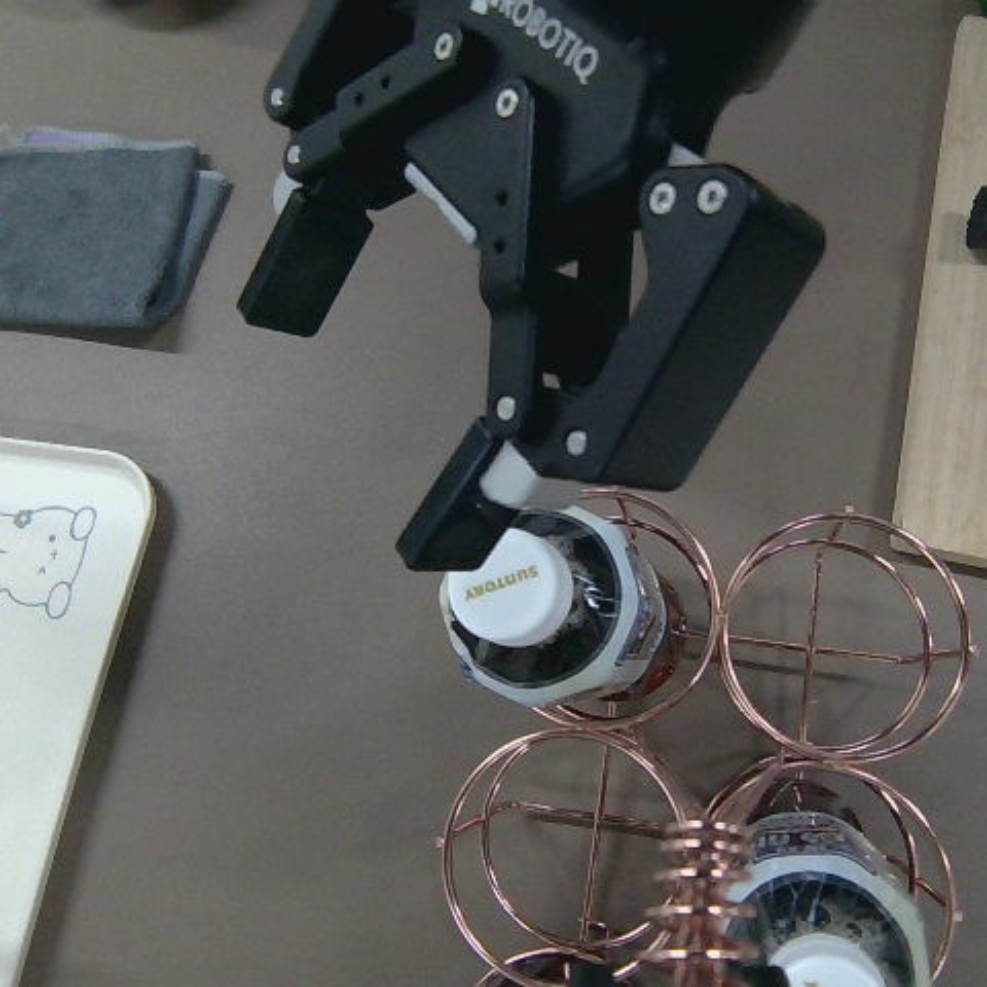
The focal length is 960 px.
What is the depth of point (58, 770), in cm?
46.5
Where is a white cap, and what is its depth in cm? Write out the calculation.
Location: (510, 601)
Opposite edges: (467, 629), (563, 557)
Apparent size = sqrt((563 - 467)^2 + (629 - 557)^2) = 120 px
Physical size: about 3.9 cm
Distance from the camera = focal length * physical size / apparent size = 960 * 3.9 / 120 = 31.2 cm
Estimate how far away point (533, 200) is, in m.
0.18
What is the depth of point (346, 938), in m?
0.44
